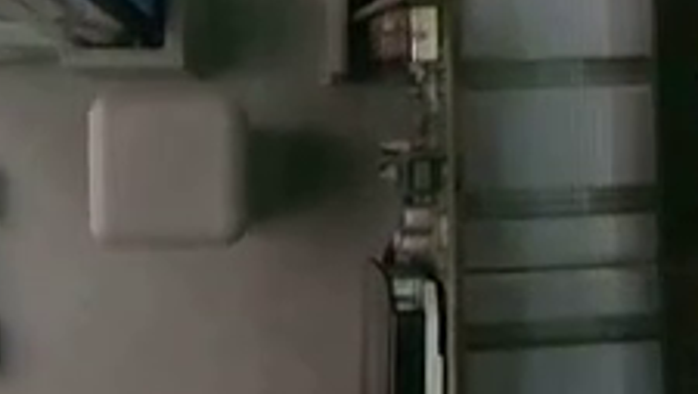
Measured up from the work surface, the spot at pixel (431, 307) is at 0.08 meters.
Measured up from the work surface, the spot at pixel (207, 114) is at 0.15 meters.
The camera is 0.37 meters above the work surface.
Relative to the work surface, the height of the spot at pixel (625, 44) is 0.00 meters.
